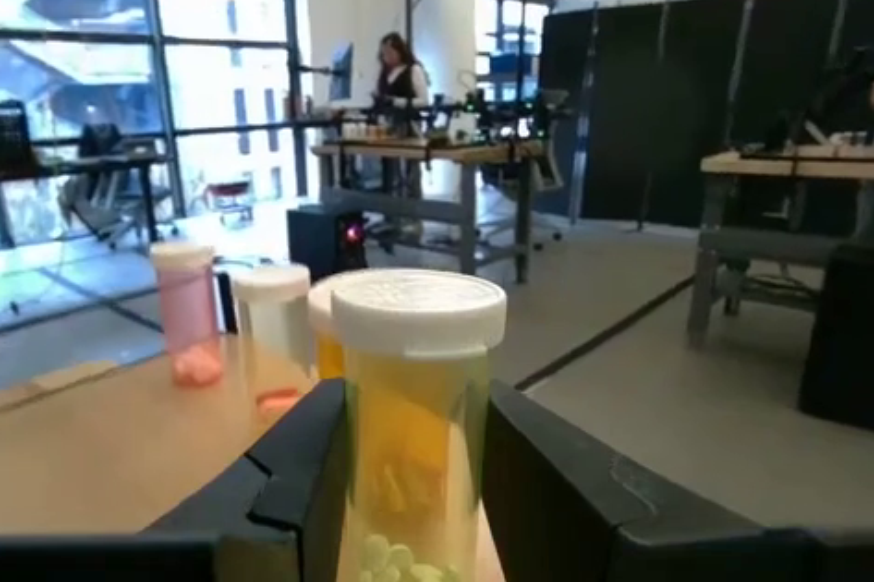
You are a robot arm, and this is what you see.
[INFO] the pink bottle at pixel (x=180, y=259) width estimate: 2.2 cm
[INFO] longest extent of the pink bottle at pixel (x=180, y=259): 6.3 cm
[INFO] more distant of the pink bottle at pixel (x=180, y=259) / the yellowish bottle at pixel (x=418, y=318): the pink bottle
